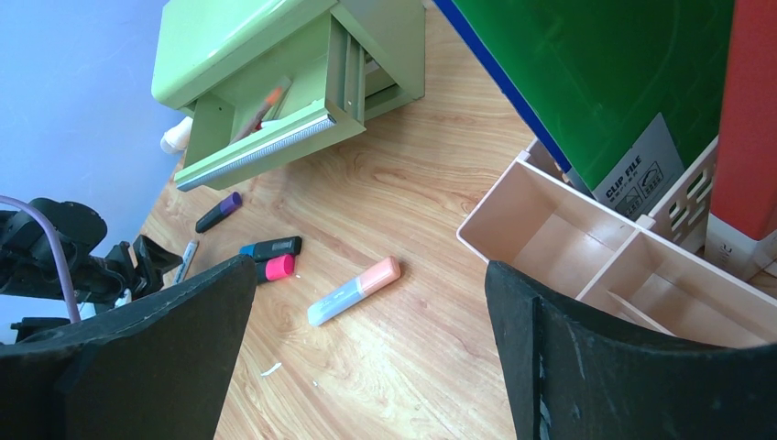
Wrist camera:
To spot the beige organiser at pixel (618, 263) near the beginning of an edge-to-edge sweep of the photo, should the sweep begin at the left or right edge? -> right
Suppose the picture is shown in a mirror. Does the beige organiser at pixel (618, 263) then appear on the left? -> yes
